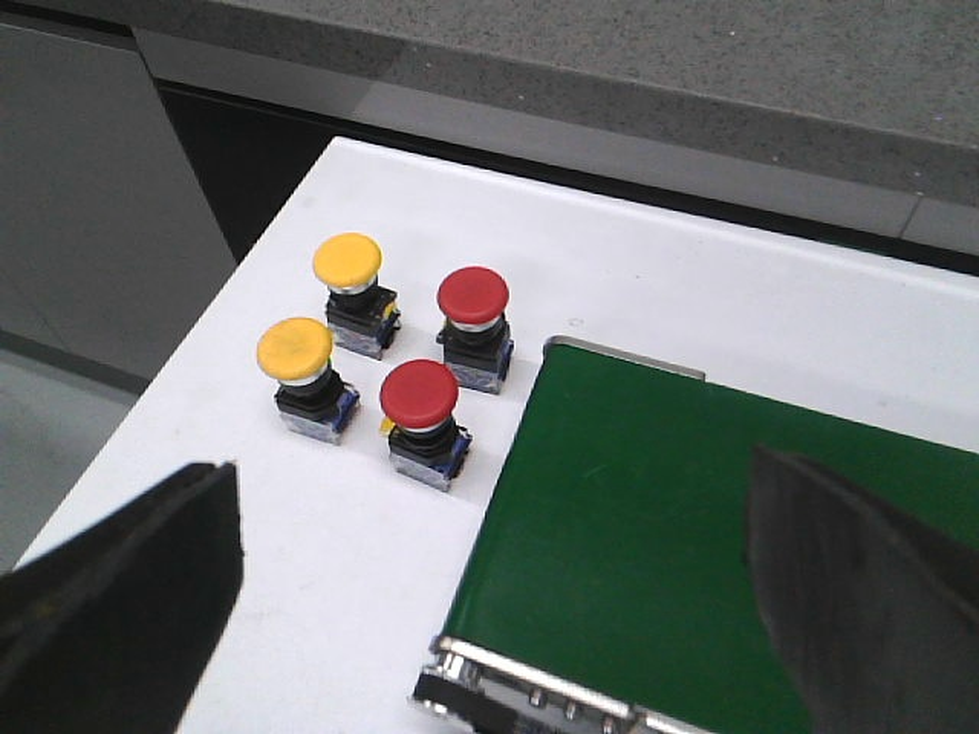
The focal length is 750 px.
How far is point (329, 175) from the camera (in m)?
0.57
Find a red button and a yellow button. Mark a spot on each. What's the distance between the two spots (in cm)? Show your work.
Red button: at (419, 390), depth ≈ 36.3 cm
Yellow button: at (297, 344), depth ≈ 38.0 cm
Offset in the image plane ≈ 6.7 cm
Depth offset = 38.0 - 36.3 = 1.7 cm
Total distance = sqrt(offset in the image plane^2 + depth offset^2) = sqrt(6.7^2 + 1.7^2) = 6.9 cm
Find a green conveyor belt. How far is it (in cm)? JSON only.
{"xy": [606, 577], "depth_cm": 31.3}
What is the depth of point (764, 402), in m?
0.36
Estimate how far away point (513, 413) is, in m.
0.44
